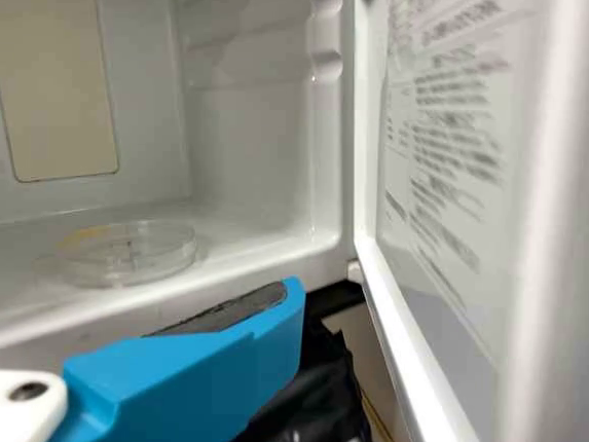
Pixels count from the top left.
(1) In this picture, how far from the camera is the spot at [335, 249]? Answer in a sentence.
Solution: From where the picture was taken, the spot at [335, 249] is about 13.5 inches away.
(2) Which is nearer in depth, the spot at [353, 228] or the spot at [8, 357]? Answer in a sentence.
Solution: The nearer to the camera, of the spot at [353, 228] and the spot at [8, 357], is the spot at [8, 357].
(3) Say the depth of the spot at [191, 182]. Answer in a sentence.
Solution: In this image, the depth of the spot at [191, 182] is roughly 20.3 inches.
